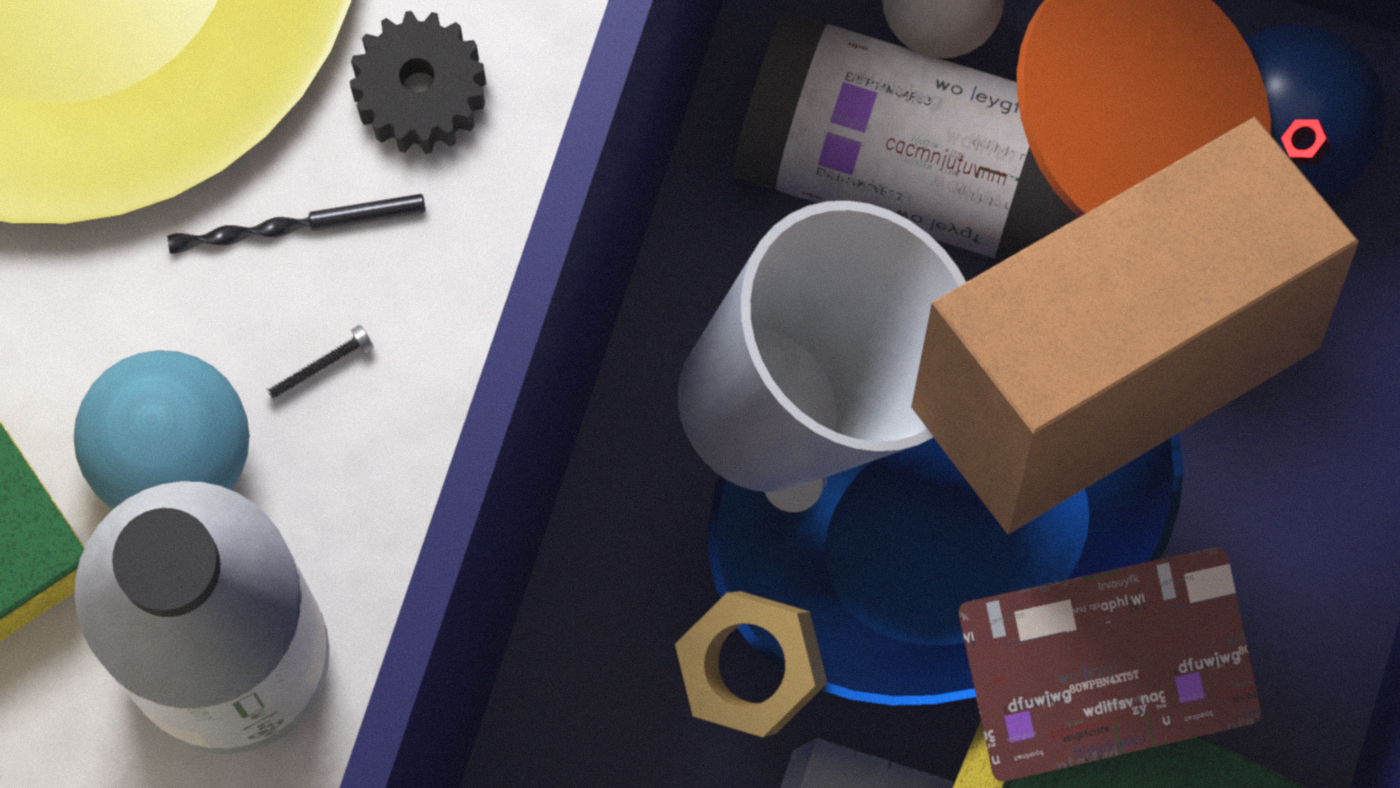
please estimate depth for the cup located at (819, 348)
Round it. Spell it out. One hundred thirty-eight centimetres
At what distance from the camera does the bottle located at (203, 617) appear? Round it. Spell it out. One hundred twenty-nine centimetres
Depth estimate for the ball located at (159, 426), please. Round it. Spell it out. One hundred forty centimetres
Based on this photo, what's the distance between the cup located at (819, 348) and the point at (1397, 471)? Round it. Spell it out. Twenty-one centimetres
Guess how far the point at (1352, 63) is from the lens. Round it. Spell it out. One hundred forty-three centimetres
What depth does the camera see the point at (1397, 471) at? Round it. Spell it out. One hundred forty-six centimetres
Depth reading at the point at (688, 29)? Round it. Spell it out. One hundred forty centimetres
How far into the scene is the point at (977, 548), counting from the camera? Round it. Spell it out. One hundred thirty-seven centimetres
